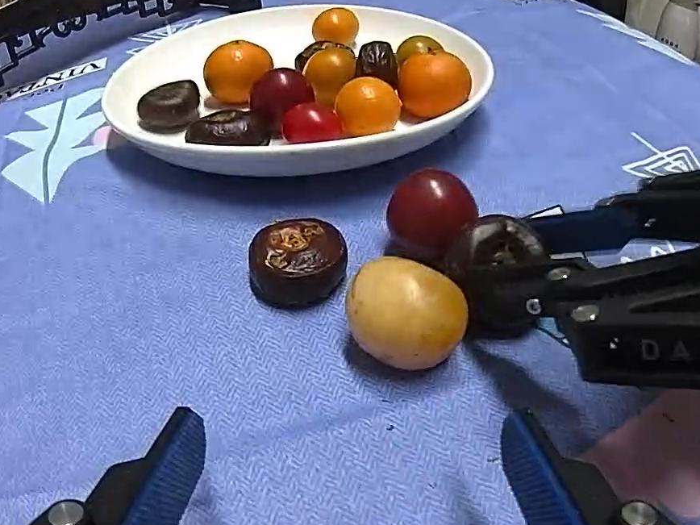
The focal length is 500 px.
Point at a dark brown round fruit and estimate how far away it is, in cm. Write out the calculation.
Location: (298, 259)
Edges: (249, 264), (347, 260)
Size in the image = √((347 − 249)² + (264 − 260)²) = 98 px
True size ≈ 3.9 cm
Distance from the camera = focal length × true size / size in the image = 500 × 3.9 / 98 = 19.9 cm
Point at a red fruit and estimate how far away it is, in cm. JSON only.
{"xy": [428, 208], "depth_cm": 19.4}
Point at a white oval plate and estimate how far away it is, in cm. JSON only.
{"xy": [280, 30], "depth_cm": 37.9}
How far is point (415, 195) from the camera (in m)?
0.20
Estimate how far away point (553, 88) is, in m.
0.35
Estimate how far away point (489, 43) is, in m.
0.41
